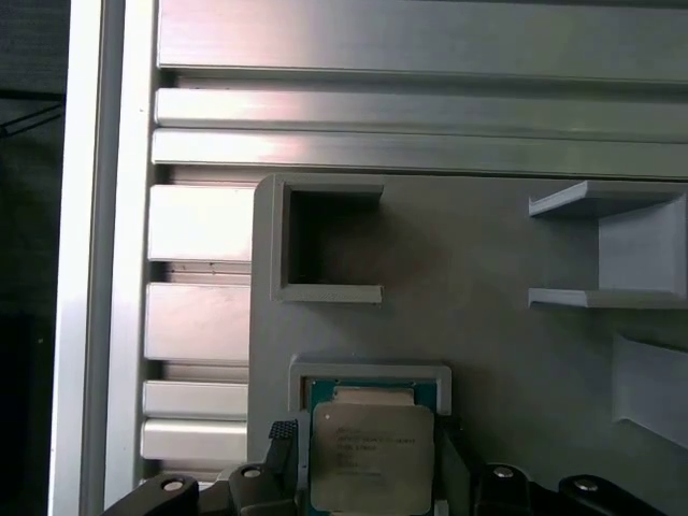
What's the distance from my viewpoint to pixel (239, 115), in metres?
About 0.175 m.
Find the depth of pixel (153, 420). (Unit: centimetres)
About 17.3 cm.
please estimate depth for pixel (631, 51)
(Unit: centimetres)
About 17.4 cm.
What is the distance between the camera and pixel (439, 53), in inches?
About 6.8 in.
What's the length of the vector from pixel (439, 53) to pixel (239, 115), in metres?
About 0.086 m.
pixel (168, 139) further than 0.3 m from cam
No.
